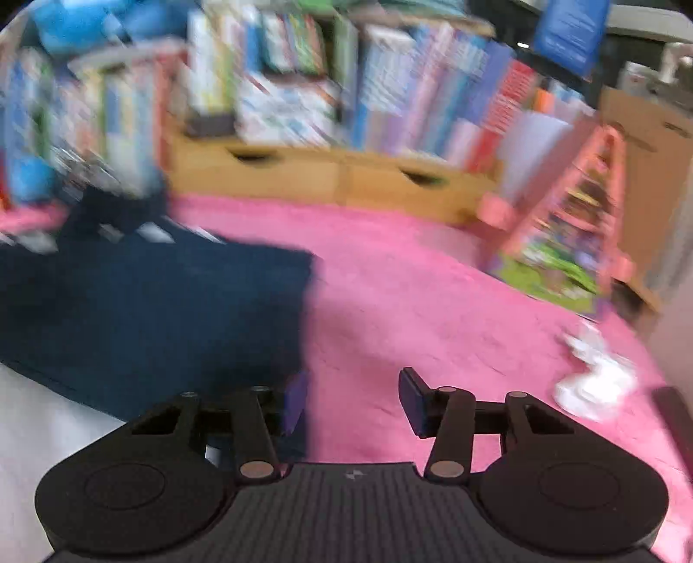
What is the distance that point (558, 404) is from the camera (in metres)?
0.22

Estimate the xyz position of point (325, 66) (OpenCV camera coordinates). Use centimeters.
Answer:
(-4.1, -33.7, 37.9)

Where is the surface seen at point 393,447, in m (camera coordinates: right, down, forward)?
(0.024, 0.089, 0.181)

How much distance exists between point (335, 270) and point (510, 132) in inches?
14.08

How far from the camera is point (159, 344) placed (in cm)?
18.1

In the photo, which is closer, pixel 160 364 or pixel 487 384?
pixel 160 364

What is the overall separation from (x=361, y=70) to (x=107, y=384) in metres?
0.45

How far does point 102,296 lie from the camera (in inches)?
7.66

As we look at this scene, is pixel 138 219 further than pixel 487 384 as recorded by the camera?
Yes

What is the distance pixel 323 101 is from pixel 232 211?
186 millimetres

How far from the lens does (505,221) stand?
36.1 centimetres

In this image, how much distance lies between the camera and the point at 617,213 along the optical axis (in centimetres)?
25.9

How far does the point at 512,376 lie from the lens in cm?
24.3

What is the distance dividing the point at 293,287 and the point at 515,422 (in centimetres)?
20.9

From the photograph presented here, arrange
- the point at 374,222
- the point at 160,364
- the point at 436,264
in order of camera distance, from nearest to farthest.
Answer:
1. the point at 160,364
2. the point at 436,264
3. the point at 374,222

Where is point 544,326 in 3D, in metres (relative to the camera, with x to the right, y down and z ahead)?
(0.207, 0.028, 0.307)

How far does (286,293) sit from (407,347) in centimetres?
10.4

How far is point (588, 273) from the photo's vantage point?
313 mm

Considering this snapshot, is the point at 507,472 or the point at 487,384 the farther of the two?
the point at 487,384

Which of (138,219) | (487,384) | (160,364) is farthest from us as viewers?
(138,219)

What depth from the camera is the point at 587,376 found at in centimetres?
22.8

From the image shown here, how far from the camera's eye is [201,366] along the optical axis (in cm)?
17.6

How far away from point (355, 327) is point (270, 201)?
0.25 m
